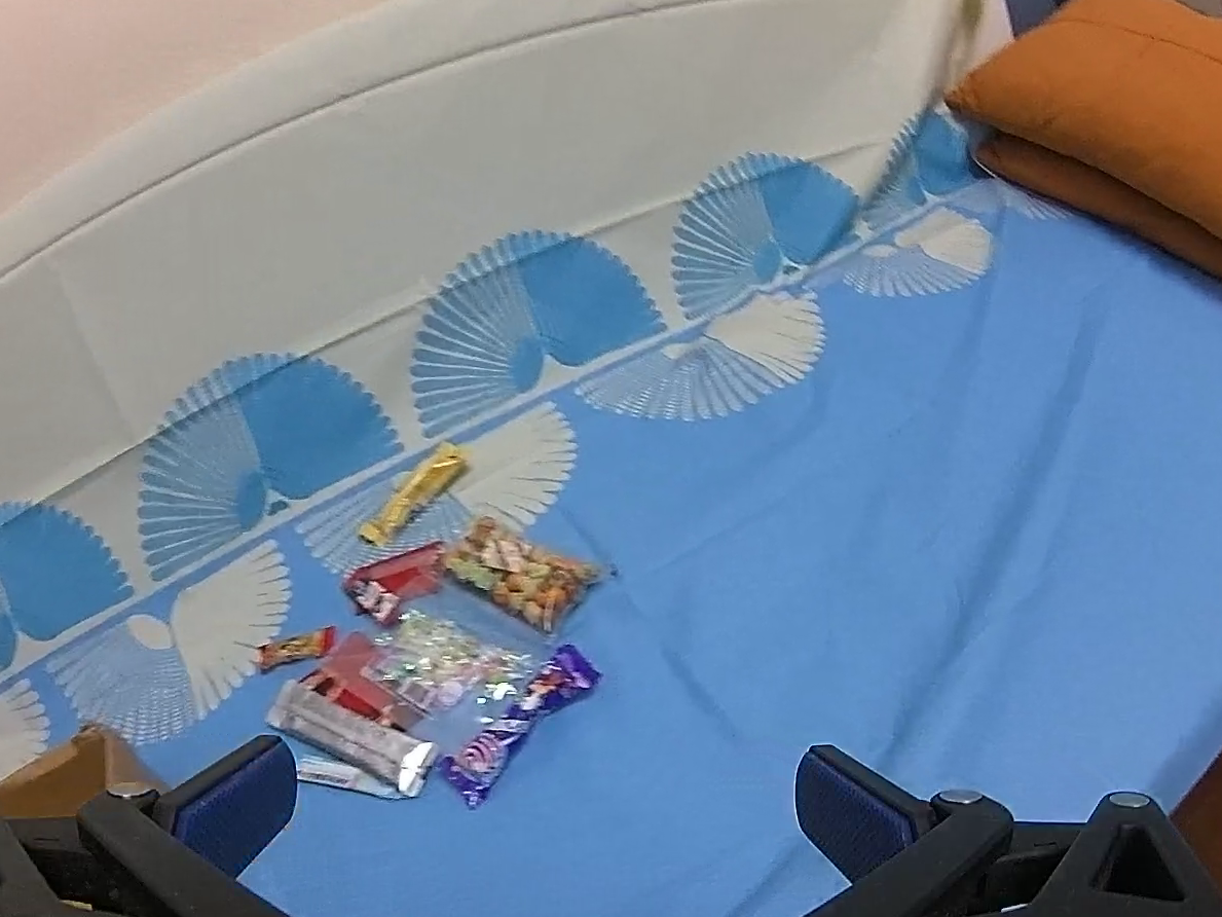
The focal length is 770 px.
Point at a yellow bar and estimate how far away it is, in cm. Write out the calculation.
Location: (417, 492)
Opposite edges: (364, 542), (461, 450)
Apparent size = √((461 - 364)² + (542 - 450)²) = 134 px
Physical size ≈ 12.3 cm
Depth = focal length × physical size / apparent size = 770 × 12.3 / 134 = 70.7 cm
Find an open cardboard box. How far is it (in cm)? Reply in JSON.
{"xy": [73, 769], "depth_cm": 43.6}
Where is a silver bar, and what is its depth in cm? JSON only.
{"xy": [350, 736], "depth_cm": 52.9}
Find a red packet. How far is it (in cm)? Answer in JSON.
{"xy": [392, 582], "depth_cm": 63.2}
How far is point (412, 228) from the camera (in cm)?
67.1
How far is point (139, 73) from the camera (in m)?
0.61
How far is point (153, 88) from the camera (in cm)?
63.0
